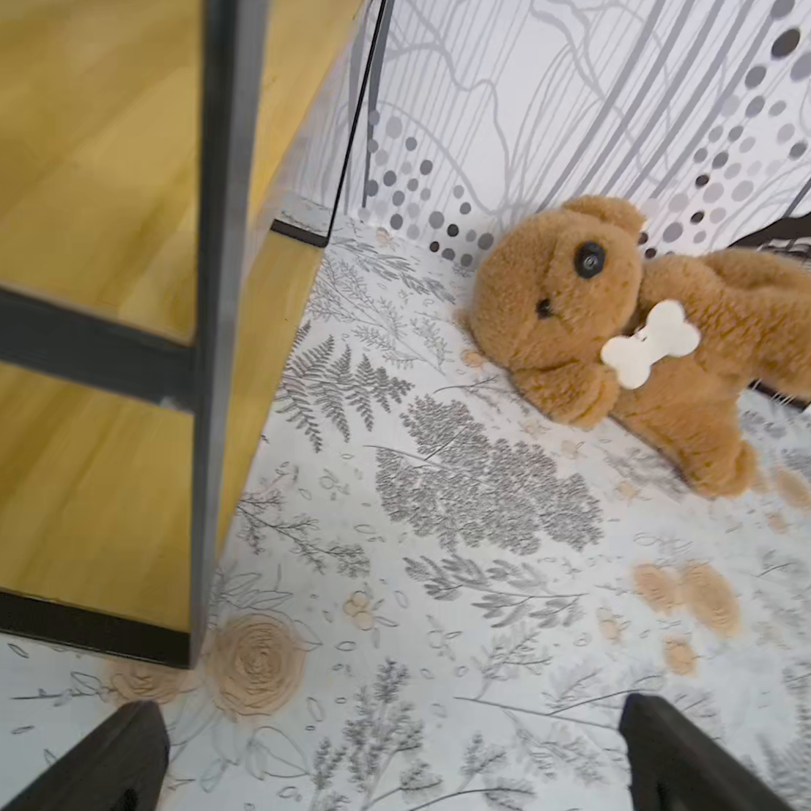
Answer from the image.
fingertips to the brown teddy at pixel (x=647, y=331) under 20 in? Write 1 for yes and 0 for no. 1
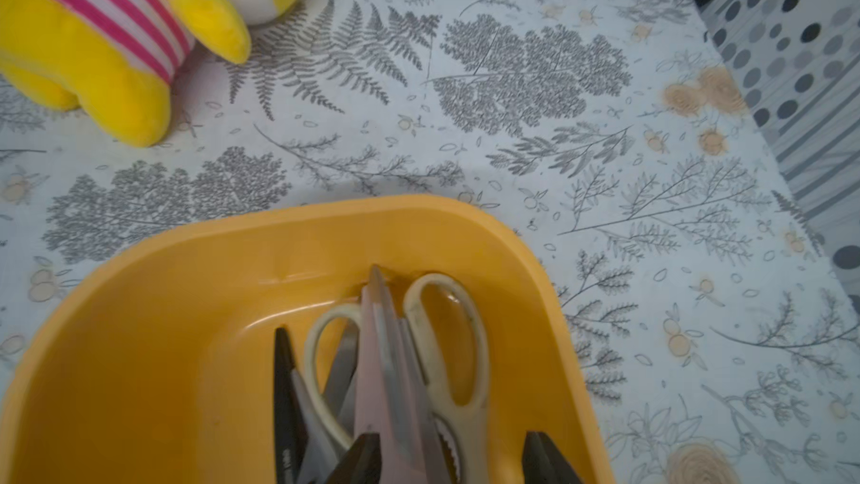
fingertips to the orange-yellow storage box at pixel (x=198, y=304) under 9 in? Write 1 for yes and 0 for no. 1
